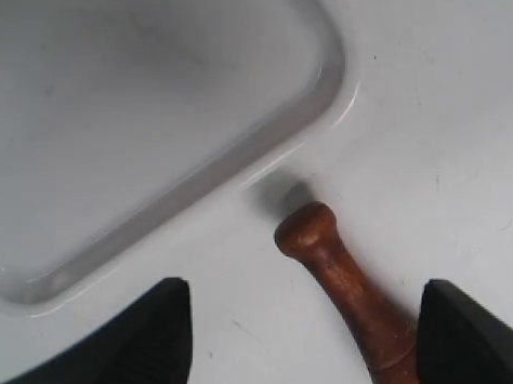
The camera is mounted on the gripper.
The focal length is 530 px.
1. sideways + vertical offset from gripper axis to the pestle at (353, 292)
1.9 centimeters to the right and 3.0 centimeters down
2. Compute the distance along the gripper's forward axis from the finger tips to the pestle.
7.2 centimeters
